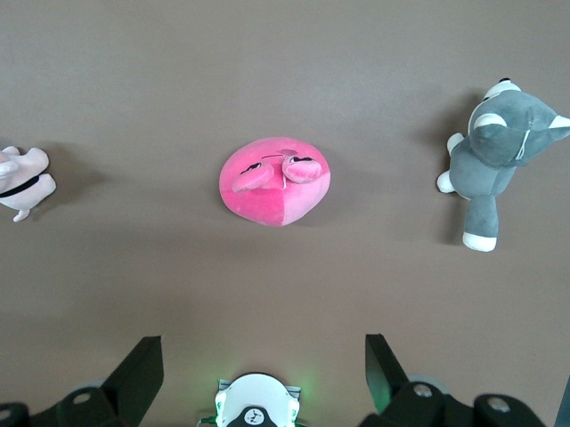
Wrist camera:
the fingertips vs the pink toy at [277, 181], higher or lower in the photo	lower
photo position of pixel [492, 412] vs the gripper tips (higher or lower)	lower
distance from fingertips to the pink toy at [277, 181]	14.7 in
